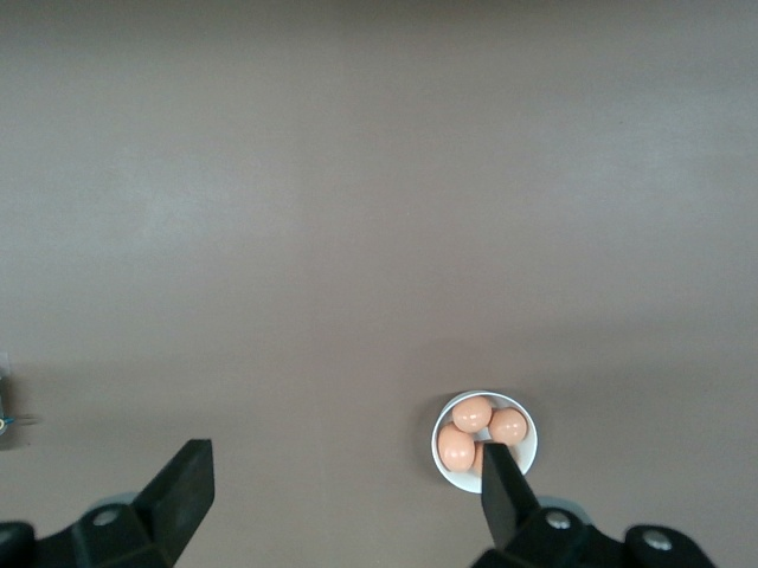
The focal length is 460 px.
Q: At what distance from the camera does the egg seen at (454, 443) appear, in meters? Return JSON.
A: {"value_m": 0.51}
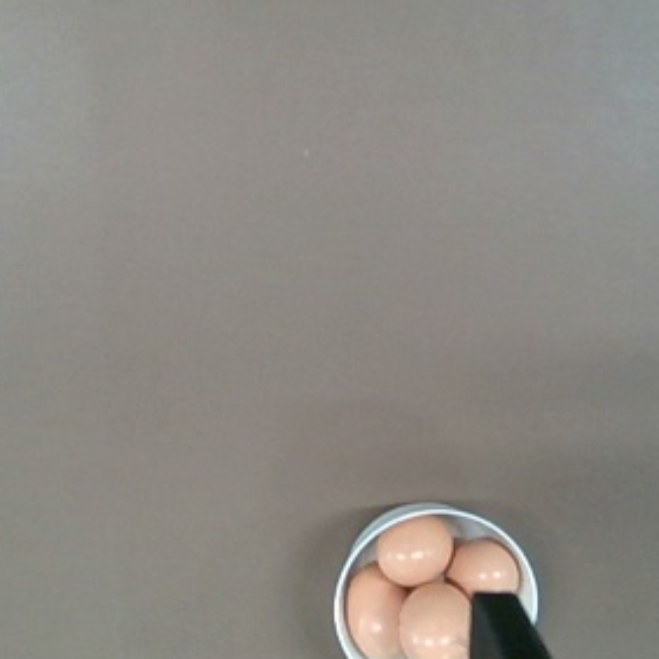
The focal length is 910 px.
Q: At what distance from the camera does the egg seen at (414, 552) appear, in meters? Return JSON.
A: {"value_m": 0.51}
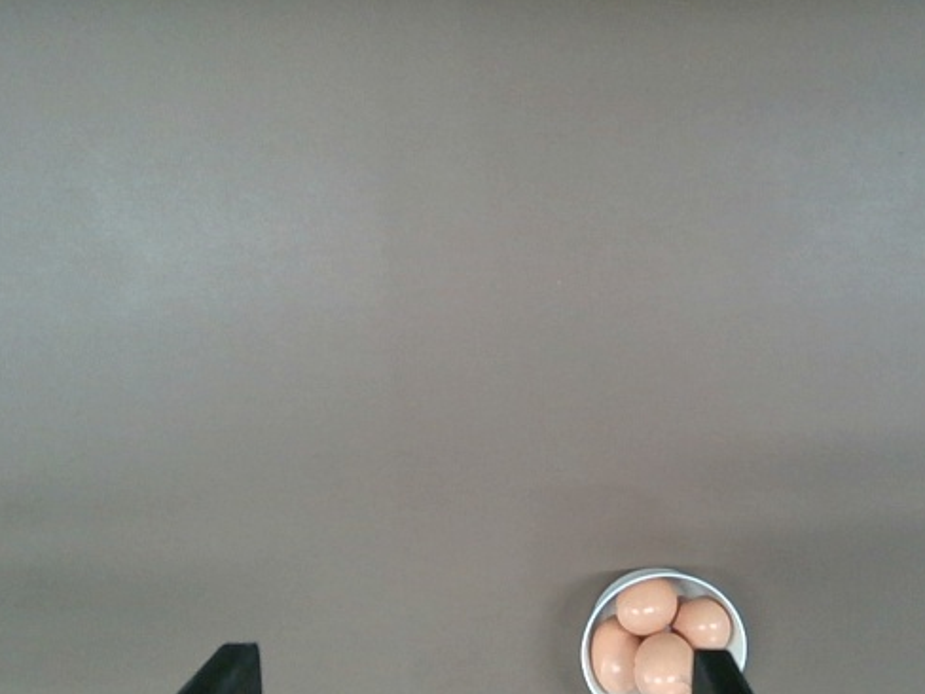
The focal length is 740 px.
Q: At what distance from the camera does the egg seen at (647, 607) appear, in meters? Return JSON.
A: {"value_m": 0.51}
